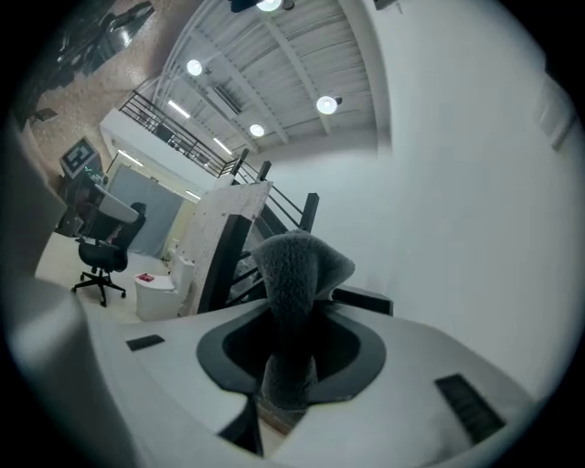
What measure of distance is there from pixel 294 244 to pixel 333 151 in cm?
429.8

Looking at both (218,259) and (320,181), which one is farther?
(320,181)

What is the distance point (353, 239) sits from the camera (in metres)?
2.519

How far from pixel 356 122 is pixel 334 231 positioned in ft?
11.509

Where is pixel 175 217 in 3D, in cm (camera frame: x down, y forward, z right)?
(-31.9, 283.3, -293.2)

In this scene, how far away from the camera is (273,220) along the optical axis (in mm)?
2526

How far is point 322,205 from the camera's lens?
308.1 centimetres

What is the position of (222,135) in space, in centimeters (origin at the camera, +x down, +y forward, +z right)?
(-379.5, 456.7, -284.7)

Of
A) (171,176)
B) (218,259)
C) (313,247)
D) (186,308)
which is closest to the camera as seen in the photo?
(313,247)

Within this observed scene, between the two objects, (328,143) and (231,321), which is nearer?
(231,321)

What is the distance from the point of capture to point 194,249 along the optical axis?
1.623m

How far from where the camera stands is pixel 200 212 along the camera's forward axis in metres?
1.989

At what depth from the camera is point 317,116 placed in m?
3.497

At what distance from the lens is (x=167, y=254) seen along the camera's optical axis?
2.593m

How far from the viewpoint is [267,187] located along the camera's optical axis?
1.335 m

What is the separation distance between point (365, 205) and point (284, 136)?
3.795 m

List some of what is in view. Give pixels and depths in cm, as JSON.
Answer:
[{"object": "grey fleecy cloth", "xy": [292, 275], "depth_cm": 8.2}]

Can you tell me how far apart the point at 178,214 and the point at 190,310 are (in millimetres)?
2750
